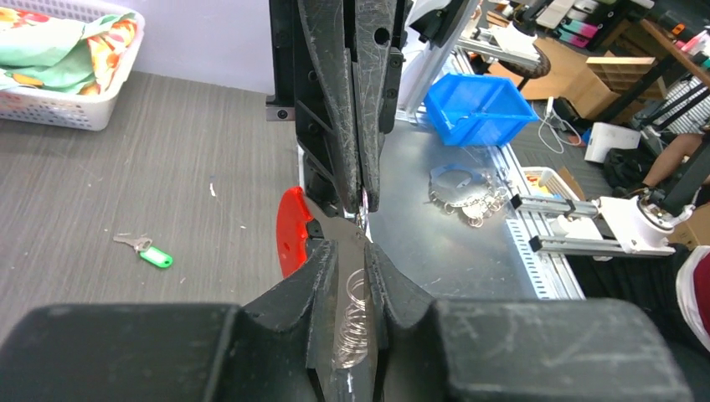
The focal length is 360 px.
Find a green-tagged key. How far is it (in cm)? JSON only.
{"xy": [154, 255], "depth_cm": 52.0}
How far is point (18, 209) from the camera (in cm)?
50.4
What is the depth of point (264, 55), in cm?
76.4
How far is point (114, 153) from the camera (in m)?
0.603
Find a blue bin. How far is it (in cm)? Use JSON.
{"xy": [457, 100], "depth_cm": 95.6}
